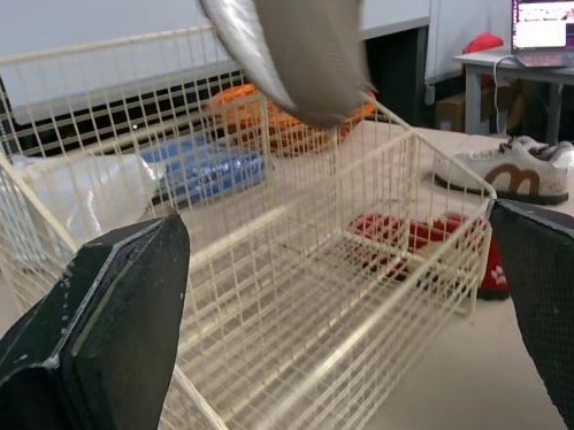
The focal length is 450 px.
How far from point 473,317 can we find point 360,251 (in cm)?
11.6

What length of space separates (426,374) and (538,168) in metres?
0.318

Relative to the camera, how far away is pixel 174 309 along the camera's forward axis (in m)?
0.089

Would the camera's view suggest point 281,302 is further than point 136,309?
Yes

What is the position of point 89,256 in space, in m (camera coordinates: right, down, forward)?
(-0.031, 0.007, 0.072)

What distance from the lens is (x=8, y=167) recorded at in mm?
207

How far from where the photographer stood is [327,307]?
0.387 m

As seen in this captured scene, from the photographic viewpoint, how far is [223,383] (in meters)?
0.323

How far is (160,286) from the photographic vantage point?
81 millimetres

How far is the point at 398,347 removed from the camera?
335 millimetres

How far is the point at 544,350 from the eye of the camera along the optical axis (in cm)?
8.0

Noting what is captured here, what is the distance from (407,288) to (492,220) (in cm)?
15.3

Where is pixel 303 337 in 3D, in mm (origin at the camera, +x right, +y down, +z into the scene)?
(13, 95, 357)

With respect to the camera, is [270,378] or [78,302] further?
[270,378]

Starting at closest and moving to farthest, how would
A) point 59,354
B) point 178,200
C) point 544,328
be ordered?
1. point 59,354
2. point 544,328
3. point 178,200

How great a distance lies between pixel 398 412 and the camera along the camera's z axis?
0.970ft

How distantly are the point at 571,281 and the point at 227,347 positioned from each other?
31.3 cm

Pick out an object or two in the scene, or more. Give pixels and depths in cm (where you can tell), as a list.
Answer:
- cream wire basket [209, 266]
- white-and-brown sneaker [509, 167]: 52.7 cm
- large tan shoe [277, 13]
